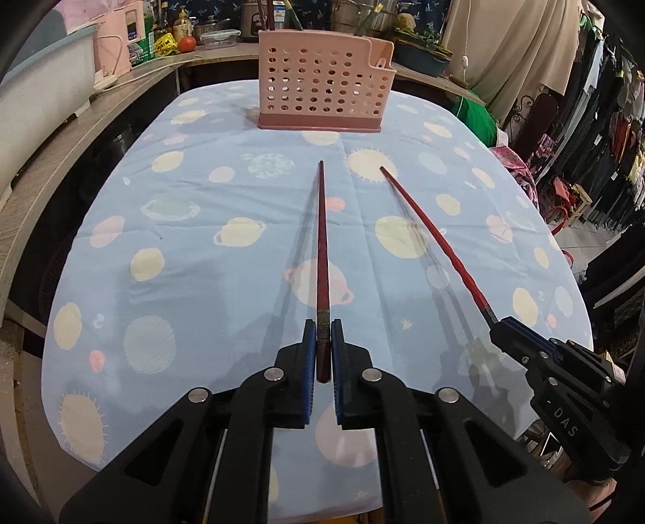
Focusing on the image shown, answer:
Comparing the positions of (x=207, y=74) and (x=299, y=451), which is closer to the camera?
(x=299, y=451)

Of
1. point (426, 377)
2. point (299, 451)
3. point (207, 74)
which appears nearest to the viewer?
point (299, 451)

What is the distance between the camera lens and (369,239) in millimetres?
216

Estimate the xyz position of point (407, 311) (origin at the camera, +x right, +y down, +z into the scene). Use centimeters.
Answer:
(6.5, 3.9, 18.2)

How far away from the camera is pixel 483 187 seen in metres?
0.30

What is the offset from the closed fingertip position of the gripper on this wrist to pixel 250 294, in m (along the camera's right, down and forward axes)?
(-0.052, -0.010, 0.044)

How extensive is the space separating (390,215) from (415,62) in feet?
2.82

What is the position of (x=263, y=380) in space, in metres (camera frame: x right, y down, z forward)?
(-0.019, 0.037, 0.070)

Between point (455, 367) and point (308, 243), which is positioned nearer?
point (455, 367)

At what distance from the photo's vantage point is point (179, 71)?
51.0 cm

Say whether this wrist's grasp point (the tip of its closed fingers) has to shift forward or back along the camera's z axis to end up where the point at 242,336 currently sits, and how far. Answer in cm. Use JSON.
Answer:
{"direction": "forward", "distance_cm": 2.6}

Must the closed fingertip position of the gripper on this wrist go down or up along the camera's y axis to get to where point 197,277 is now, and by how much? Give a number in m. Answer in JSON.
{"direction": "up", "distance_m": 0.022}

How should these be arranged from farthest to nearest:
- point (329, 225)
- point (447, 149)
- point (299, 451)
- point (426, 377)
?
point (447, 149) > point (329, 225) > point (426, 377) > point (299, 451)

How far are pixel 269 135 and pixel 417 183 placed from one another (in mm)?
200

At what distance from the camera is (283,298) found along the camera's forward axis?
177 mm

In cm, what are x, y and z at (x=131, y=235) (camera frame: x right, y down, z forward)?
(-18.5, -2.5, 18.6)

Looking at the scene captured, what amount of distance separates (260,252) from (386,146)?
0.23 m

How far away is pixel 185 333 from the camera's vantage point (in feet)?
0.49

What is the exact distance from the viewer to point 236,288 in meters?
0.17

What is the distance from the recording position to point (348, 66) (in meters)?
0.24

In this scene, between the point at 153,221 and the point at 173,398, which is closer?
the point at 173,398

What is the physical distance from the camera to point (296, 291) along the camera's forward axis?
18.1 centimetres

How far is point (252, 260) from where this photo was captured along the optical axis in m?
0.19

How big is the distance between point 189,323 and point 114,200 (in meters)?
0.19

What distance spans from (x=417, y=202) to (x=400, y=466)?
10.11 inches

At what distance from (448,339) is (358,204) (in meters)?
0.15

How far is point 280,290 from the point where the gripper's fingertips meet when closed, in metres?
0.06
